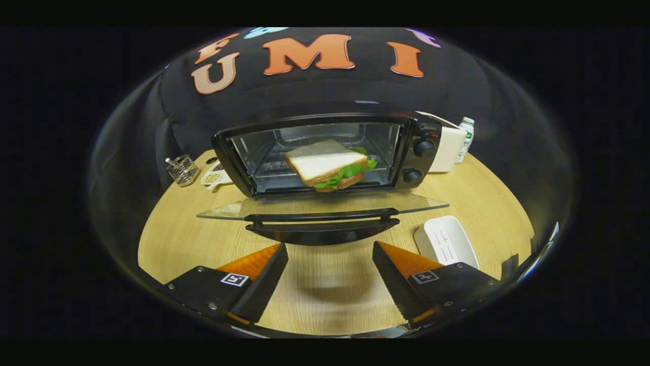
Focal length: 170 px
Which is more close to camera, the white dish seen at (x=446, y=242) or the white box seen at (x=448, y=148)?
The white dish.
Okay, how far behind the black toaster oven seen at (x=418, y=159) does the spot at pixel (x=195, y=171) sit?
9.7 in.
Is it the spot at pixel (x=446, y=217) or the spot at pixel (x=203, y=209) that's farther from the camera?
The spot at pixel (x=203, y=209).
Estimate how far from the lens the spot at pixel (x=402, y=286) is.
2.9 in.
Estimate how far from the lens the spot at pixel (x=245, y=280) is.
2.9 in.
What's the camera's distance to the spot at pixel (x=322, y=178)?
10.1 in.
Is the spot at pixel (x=206, y=157) at less than 60 in from the camera?
Yes.
